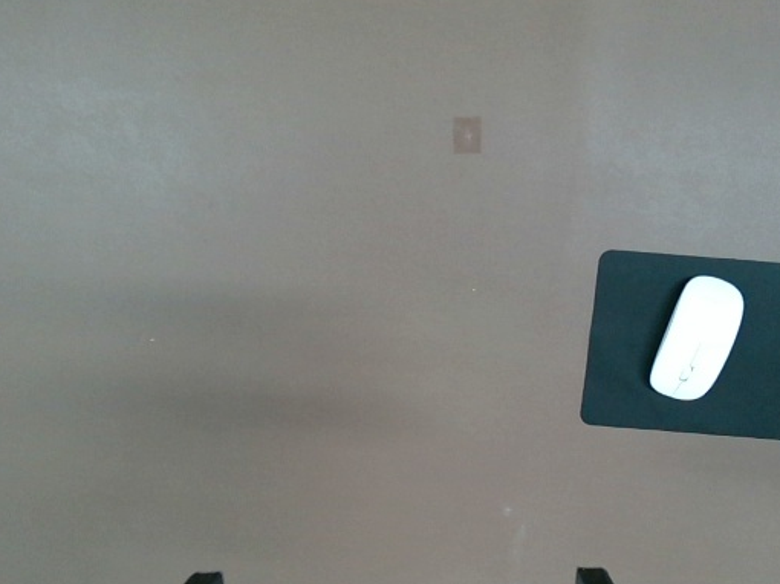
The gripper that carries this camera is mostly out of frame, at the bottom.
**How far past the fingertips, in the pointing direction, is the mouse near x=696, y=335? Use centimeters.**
Around 35.3 centimeters.

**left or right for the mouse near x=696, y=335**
Right.

